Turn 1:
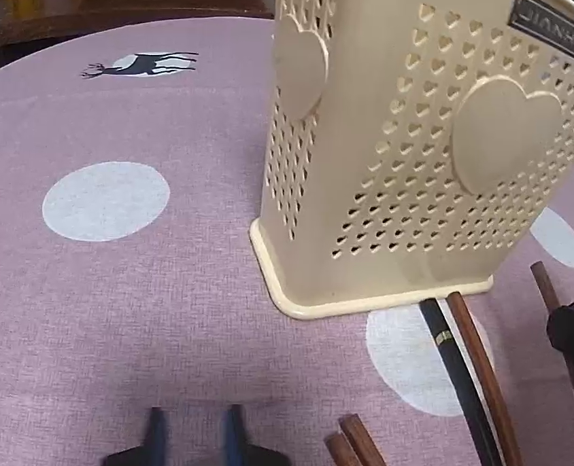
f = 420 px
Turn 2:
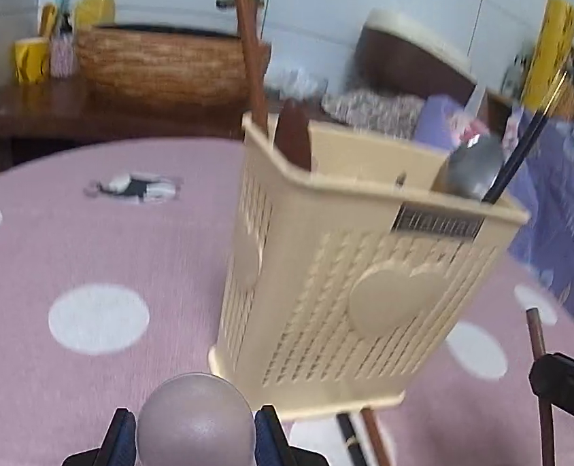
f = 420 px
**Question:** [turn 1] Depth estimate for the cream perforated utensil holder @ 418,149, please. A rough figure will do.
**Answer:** About 12 cm.

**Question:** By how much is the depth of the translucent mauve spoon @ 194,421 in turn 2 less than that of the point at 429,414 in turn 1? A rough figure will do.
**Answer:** 5 cm.

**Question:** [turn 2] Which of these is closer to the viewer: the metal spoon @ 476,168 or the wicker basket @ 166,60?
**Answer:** The metal spoon.

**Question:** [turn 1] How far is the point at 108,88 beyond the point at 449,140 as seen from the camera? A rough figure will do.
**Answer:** About 19 cm.

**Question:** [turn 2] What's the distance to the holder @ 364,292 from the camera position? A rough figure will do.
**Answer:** About 18 cm.

